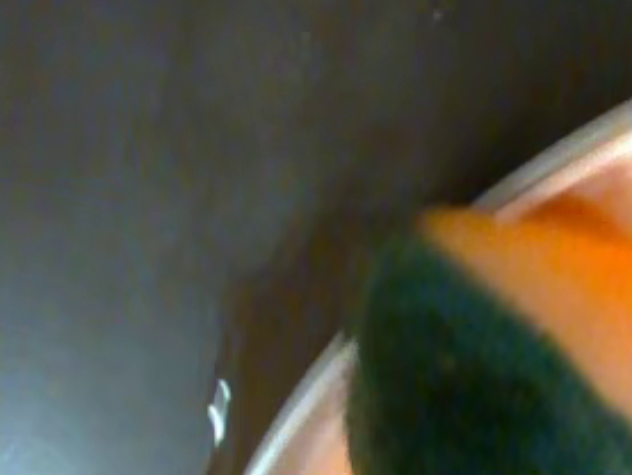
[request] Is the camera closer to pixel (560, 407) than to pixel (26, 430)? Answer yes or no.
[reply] Yes.
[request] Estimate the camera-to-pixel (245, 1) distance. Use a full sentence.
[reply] The depth of pixel (245, 1) is 3.5 inches.
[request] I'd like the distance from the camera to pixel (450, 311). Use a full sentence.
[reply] The distance between the lens and pixel (450, 311) is 3.2 inches.
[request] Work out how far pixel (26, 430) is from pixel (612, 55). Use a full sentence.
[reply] The actual distance between pixel (26, 430) and pixel (612, 55) is close to 3.6 inches.
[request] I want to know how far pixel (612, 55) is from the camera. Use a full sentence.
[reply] Looking through the camera, pixel (612, 55) is about 3.4 inches away.
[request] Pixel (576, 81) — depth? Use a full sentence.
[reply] The distance between the lens and pixel (576, 81) is 3.5 inches.
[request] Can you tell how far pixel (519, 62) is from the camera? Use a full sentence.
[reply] The z-distance from the camera to pixel (519, 62) is 3.4 inches.
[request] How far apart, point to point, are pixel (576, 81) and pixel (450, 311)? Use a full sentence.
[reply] distance from pixel (576, 81) to pixel (450, 311) is roughly 1.3 inches
